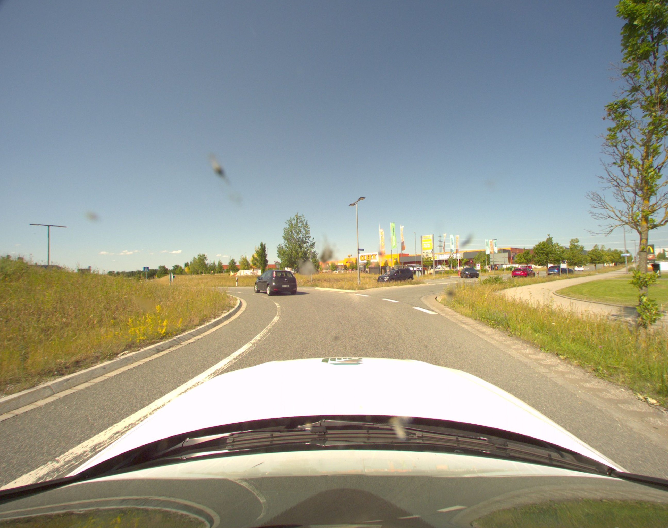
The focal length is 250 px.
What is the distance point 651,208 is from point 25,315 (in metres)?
11.0

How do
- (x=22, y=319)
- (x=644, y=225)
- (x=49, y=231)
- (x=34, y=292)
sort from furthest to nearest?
(x=49, y=231) → (x=34, y=292) → (x=22, y=319) → (x=644, y=225)

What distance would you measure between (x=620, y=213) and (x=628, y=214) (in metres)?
0.25

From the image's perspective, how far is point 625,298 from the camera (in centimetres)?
974

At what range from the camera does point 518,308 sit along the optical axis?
745 centimetres

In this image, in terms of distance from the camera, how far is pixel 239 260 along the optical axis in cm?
7292

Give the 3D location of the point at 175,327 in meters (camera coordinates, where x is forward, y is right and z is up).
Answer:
(5.57, -3.63, -1.42)

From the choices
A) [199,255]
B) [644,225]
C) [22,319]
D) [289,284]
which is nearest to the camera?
[644,225]

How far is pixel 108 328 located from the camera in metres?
4.97

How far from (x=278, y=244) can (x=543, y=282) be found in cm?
3480

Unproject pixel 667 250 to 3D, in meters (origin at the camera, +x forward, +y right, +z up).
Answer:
(50.80, 66.74, 2.31)

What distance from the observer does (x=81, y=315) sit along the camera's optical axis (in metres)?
5.89

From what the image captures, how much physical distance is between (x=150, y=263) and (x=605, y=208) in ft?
190

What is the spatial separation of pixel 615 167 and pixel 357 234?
1627 cm

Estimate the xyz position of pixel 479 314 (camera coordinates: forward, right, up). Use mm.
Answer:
(7323, 4114, -1490)

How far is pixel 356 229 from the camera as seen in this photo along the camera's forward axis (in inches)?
799

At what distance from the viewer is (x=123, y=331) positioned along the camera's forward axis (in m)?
5.28

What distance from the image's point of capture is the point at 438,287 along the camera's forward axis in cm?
2051

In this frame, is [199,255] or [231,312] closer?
[231,312]

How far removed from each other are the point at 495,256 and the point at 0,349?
5784 centimetres

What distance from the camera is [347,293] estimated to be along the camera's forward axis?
48.7 feet

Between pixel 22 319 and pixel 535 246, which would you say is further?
pixel 535 246

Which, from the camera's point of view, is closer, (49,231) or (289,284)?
(289,284)
